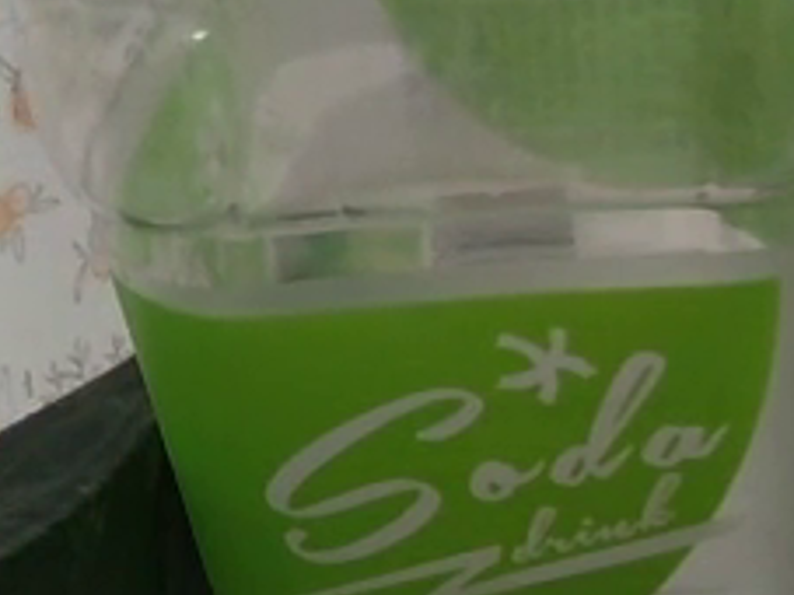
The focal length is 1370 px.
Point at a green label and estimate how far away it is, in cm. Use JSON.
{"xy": [452, 488], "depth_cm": 8.3}
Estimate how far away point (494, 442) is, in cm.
8.1
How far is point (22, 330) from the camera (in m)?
0.409
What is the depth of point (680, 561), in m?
0.086
